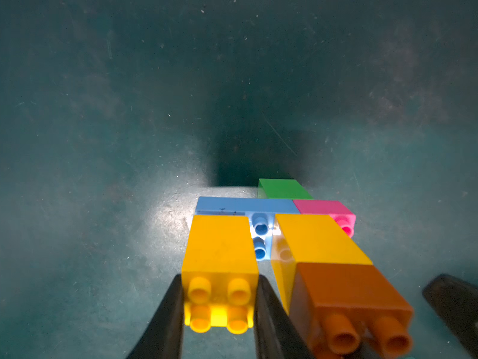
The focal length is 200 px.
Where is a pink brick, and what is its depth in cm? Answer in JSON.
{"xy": [333, 208], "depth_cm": 12.2}
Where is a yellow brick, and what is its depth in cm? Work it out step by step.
Position in the image: (220, 271)
Edges: (181, 273), (258, 275)
Span in the image = sqrt((258 - 181)^2 + (275 - 273)^2) = 77 px
Real span: about 3.1 cm
Depth = focal length * real span / span in the image = 200 * 3.1 / 77 = 8.1 cm
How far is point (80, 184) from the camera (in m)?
0.17
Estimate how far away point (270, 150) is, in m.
0.16
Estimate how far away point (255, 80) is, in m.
0.15
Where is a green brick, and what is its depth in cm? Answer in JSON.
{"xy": [273, 188], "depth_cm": 14.9}
